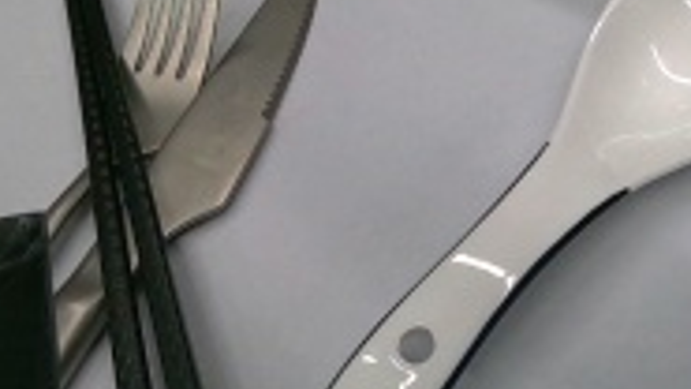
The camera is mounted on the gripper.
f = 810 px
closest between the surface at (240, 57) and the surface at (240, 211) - the surface at (240, 211)
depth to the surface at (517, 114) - 17.7 cm
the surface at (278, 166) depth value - 17.5 cm
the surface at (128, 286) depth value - 15.4 cm
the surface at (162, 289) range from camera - 15.2 cm
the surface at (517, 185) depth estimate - 15.0 cm
